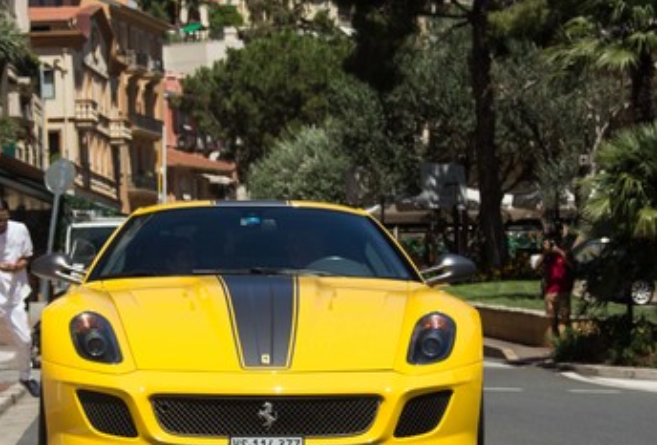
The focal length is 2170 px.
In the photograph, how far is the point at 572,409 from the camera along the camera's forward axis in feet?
57.4

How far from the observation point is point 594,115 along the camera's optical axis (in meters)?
63.6

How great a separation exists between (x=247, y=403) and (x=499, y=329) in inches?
1151

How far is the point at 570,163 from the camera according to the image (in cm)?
6414

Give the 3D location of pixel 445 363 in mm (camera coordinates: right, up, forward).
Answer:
(531, -639, 9823)

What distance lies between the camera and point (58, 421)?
32.1 ft

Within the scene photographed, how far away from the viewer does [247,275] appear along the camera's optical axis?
10.6 metres

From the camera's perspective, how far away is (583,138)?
2545 inches

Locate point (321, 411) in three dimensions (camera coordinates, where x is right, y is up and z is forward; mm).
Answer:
(-29, -827, 9484)

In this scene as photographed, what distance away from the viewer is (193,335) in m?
9.67

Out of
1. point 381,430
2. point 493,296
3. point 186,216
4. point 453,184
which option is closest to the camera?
point 381,430

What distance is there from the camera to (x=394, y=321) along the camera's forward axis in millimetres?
9907

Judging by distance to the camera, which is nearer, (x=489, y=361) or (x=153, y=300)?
(x=153, y=300)

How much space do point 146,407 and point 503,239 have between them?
4078 centimetres

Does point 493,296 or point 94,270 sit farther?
point 493,296

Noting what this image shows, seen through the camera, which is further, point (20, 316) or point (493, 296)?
point (493, 296)

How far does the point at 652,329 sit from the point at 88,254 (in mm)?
8293

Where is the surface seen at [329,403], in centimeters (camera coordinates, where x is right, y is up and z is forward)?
(0, -79, 949)

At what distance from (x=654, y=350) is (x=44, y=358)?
18580 mm

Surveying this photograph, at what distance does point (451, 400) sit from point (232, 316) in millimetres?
1064

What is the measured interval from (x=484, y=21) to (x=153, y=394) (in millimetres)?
41102

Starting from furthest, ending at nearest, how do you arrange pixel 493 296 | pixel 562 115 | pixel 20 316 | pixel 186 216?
pixel 562 115, pixel 493 296, pixel 20 316, pixel 186 216

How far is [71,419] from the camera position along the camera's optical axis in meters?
9.69
